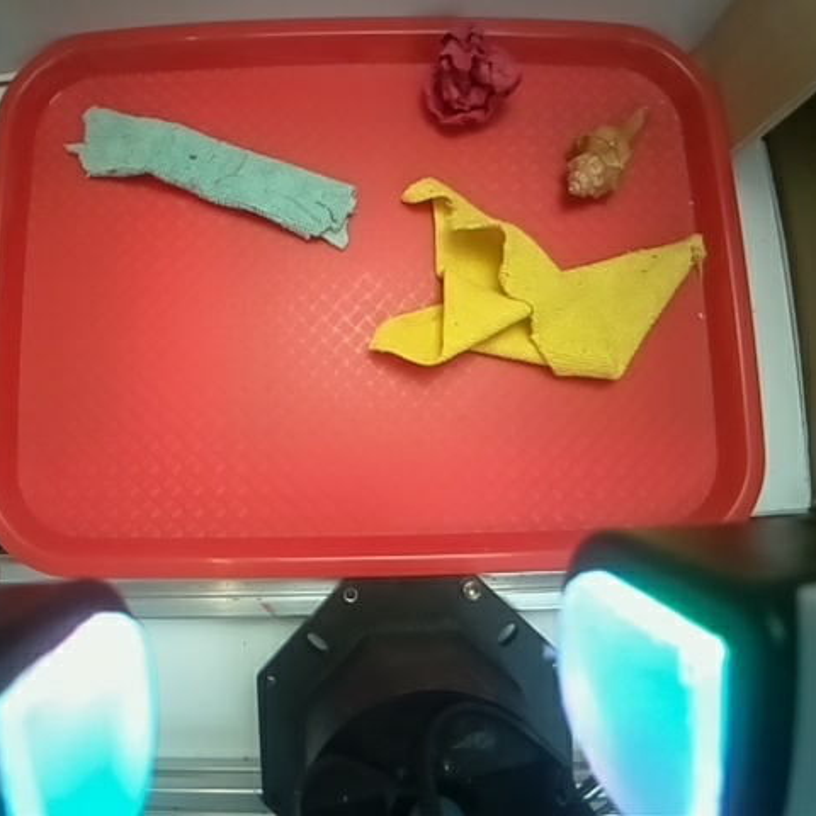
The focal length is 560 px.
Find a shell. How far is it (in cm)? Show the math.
Pixel: (602, 157)
Endpoints: (578, 139), (627, 159)
Apparent span = √((627 − 578)² + (159 − 139)²) = 53 px
True span ≈ 2.8 cm
Distance from the camera = focal length × true span / apparent span = 560 × 2.8 / 53 = 29.6 cm
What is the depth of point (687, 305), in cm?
30.2
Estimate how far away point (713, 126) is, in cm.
29.9
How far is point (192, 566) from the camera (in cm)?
27.6
